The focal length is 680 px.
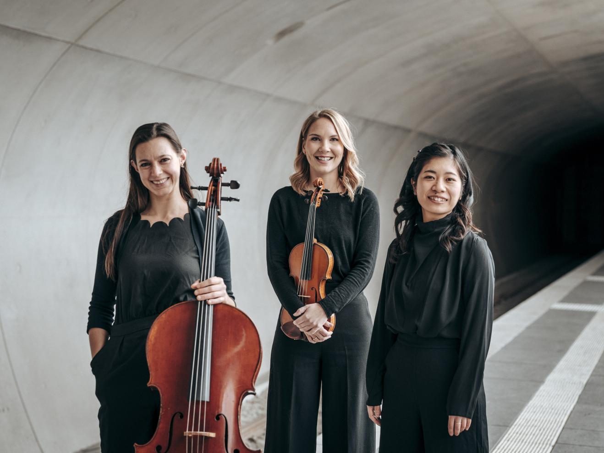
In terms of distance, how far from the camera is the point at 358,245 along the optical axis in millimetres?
2914

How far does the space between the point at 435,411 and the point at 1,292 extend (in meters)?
3.20

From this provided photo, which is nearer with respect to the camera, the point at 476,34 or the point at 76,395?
the point at 76,395

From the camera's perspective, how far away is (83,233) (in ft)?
17.4

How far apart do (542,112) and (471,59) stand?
21.9ft

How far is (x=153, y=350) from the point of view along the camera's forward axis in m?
2.40

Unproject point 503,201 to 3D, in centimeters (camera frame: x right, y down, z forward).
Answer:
(589, -73, 1984)

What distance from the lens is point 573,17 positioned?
787cm

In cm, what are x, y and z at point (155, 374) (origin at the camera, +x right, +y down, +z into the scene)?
(-52, 52, 239)

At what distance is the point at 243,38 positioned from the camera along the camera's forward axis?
569 centimetres

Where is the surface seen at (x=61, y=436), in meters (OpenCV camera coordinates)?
(-1.75, 1.52, 4.92)

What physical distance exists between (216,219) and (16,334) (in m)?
2.65

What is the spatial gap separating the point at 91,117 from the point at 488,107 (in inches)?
362

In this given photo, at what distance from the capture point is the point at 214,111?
6480 millimetres

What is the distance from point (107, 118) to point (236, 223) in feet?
8.36

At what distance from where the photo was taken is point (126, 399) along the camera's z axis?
252 centimetres

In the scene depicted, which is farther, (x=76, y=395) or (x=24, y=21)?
(x=76, y=395)

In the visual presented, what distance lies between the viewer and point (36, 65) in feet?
14.0

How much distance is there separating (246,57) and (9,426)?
353cm

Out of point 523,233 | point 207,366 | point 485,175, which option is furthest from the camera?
point 523,233

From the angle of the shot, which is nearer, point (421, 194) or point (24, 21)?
point (421, 194)

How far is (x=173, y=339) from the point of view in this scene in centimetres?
243

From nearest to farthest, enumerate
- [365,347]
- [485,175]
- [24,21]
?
[365,347], [24,21], [485,175]
